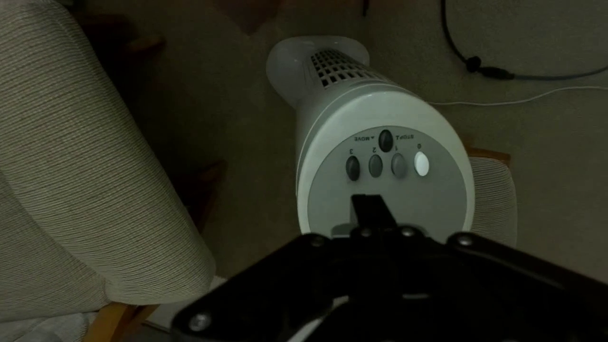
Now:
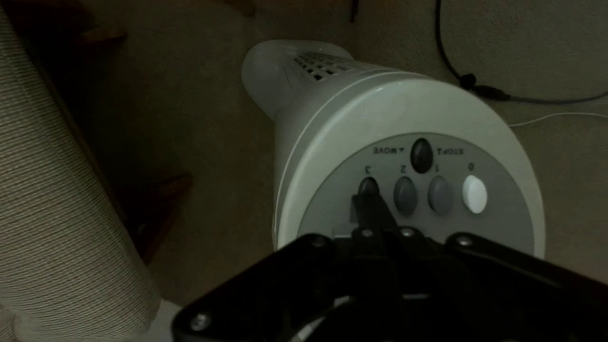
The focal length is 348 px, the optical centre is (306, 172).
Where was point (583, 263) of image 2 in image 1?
[589, 226]
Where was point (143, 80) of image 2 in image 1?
[180, 80]
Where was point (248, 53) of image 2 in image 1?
[271, 51]
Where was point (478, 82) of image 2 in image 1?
[483, 64]
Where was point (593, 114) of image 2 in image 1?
[595, 87]
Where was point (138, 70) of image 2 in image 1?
[176, 71]
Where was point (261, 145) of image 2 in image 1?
[286, 132]
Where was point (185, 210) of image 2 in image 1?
[222, 192]
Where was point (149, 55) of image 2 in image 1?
[185, 57]
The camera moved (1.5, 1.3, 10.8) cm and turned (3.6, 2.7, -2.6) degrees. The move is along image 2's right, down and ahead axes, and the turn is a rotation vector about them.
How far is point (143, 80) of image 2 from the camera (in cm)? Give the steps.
Match in image 1: (180, 80)
Lens distortion: small
Corrected for the turn = (180, 80) rotated by (-3.6, -2.7, 2.6) degrees = (167, 96)
Disparity in x = 167 − 143 = 24 px
Pixels from centre = 167 − 306 = -139 px
Depth = (focal length × move right − pixels from centre × move ahead) ÷ disparity = (348 × 1.5 − (-139) × 10.8) ÷ 24 = (522 − (-1501.2)) ÷ 24 = 2023.2 ÷ 24 = 84.3 cm
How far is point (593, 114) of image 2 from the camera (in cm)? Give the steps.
Match in image 1: (595, 87)
Lens distortion: small
Corrected for the turn = (595, 87) rotated by (-3.6, -2.7, 2.6) degrees = (568, 125)
Disparity in x = 568 − 593 = -25 px
Pixels from centre = 568 − 306 = 262 px
Depth = (focal length × move right − pixels from centre × move ahead) ÷ disparity = (348 × 1.5 − 262 × 10.8) ÷ (-25) = (522 − 2829.6) ÷ (-25) = -2307.6 ÷ (-25) = 92.3 cm
